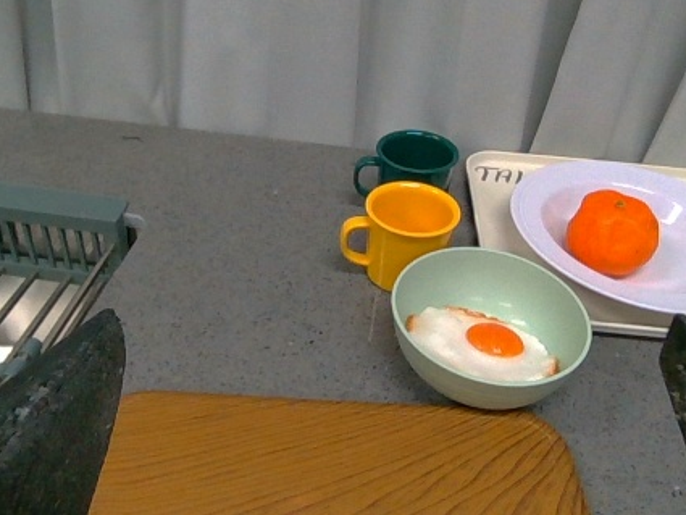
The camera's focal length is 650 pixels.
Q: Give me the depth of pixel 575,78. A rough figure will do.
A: ~0.65 metres.
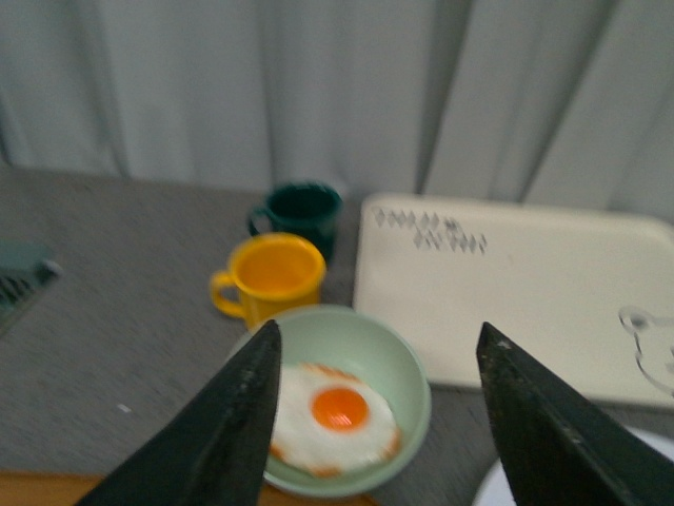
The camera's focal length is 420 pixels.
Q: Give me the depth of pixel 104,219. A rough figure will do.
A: ~0.52 metres.
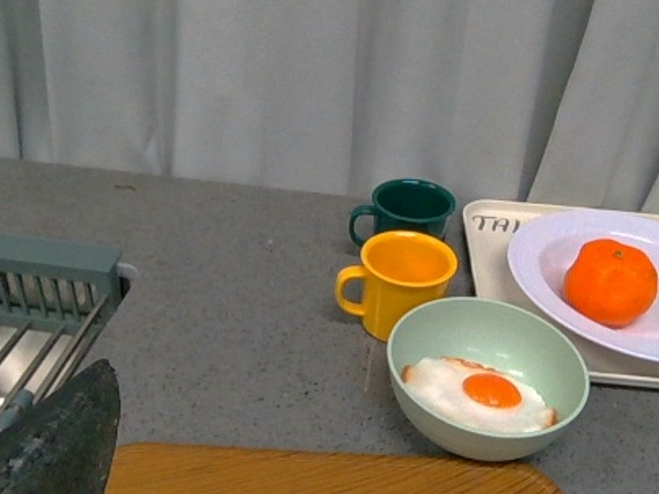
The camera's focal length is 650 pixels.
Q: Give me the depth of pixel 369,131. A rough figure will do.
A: ~0.71 metres.
